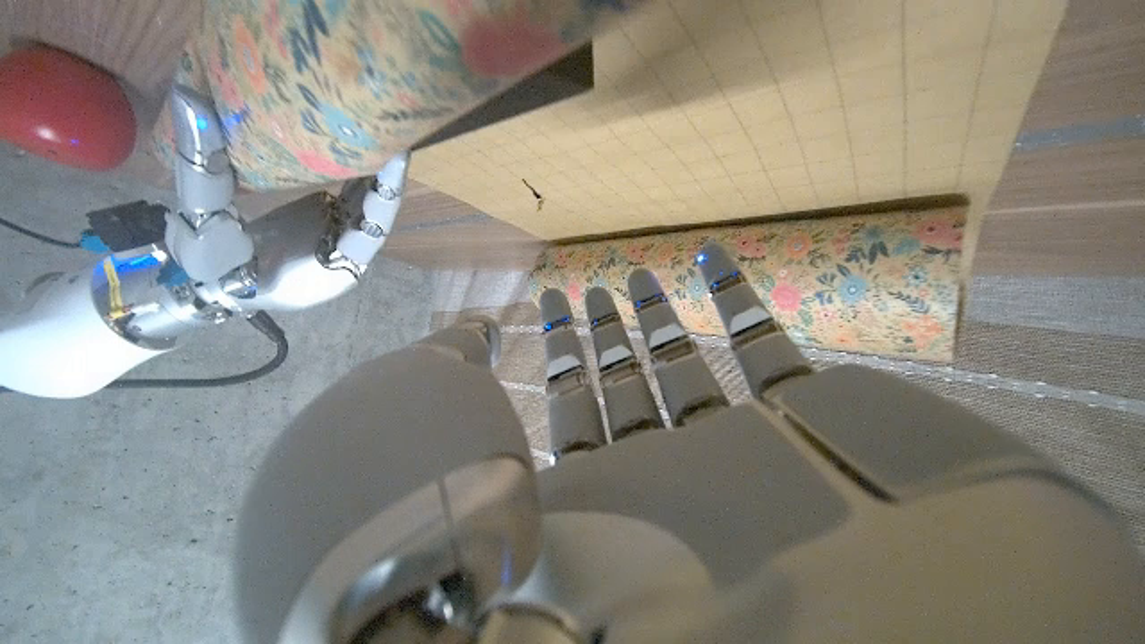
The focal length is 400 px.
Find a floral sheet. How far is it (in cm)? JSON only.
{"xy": [852, 276], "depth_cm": 31.1}
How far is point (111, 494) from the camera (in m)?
0.70
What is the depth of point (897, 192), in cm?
27.8
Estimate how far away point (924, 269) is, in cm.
27.9
